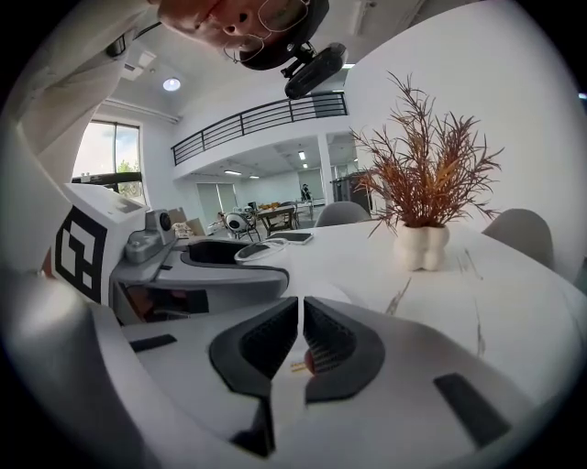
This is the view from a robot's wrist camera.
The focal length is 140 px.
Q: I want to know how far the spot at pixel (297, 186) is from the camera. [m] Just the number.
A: 6.4
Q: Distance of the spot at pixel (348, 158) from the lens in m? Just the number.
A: 6.4
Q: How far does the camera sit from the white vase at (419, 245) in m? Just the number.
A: 0.2
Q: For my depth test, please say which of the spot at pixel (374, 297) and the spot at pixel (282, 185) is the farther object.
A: spot at pixel (282, 185)
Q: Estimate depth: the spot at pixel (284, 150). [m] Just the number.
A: 4.5
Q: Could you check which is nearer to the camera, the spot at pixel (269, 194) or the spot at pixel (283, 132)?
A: spot at pixel (283, 132)
